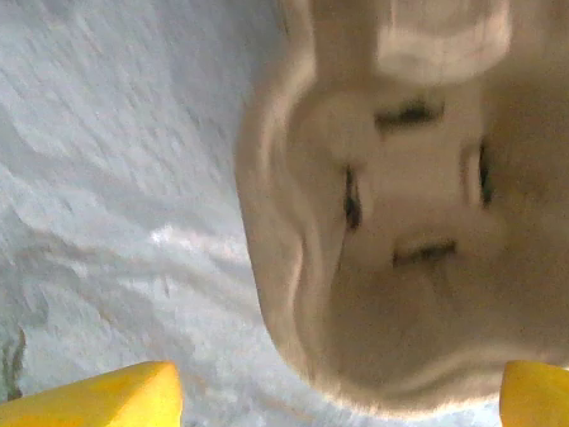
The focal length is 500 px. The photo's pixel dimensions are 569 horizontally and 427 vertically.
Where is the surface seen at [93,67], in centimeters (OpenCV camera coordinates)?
(-6.3, -4.9, 17.1)

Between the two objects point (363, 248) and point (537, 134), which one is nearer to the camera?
point (537, 134)

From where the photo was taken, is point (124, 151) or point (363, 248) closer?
point (363, 248)

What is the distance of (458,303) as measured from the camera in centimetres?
14.6

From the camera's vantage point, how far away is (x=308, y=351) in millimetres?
128

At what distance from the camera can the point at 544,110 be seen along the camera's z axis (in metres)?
0.132

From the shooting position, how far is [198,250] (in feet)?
0.628

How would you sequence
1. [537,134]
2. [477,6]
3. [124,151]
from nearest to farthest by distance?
1. [477,6]
2. [537,134]
3. [124,151]

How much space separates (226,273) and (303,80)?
0.317 feet

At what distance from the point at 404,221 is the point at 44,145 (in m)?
0.125

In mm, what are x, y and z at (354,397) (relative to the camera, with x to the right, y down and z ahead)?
(18, 48, 130)

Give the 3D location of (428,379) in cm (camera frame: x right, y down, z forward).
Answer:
(3.8, 4.4, 12.9)

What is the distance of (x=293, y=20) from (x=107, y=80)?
8.3 cm

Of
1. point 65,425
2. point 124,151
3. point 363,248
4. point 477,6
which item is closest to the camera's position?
point 65,425

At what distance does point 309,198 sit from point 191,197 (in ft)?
0.223

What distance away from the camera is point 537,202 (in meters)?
0.142

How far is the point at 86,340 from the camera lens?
0.657 ft

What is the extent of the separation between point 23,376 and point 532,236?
195 millimetres

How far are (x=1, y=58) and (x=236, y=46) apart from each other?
0.076 meters

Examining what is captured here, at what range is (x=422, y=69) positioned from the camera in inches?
4.74

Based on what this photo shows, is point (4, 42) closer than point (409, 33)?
No

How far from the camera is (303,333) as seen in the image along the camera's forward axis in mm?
128

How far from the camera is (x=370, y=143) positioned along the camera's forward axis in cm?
15.5
